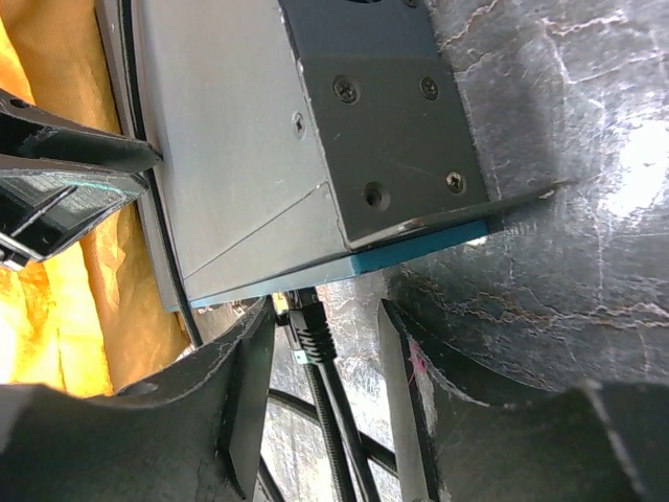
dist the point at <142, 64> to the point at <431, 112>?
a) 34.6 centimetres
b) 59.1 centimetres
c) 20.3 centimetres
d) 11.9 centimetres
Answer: c
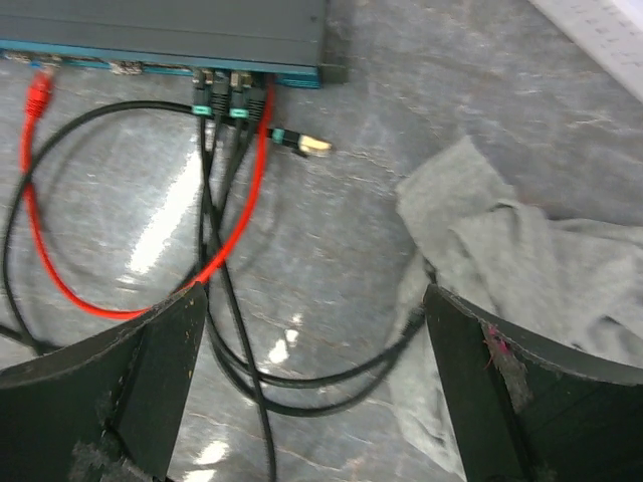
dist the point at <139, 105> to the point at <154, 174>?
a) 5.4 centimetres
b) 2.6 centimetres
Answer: a
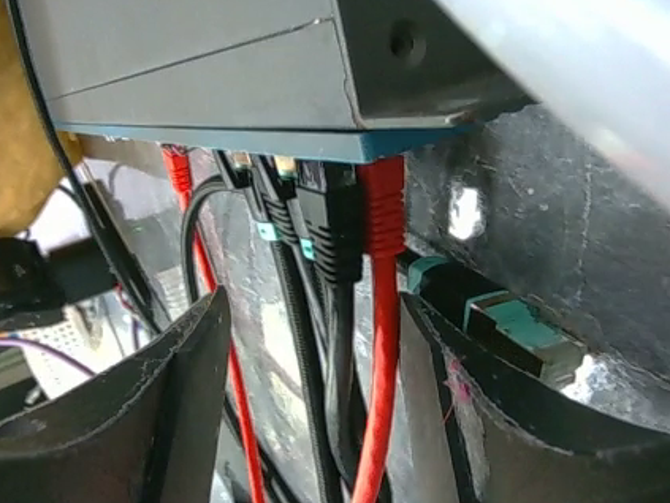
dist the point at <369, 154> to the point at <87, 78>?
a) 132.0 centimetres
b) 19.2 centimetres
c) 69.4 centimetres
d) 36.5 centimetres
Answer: b
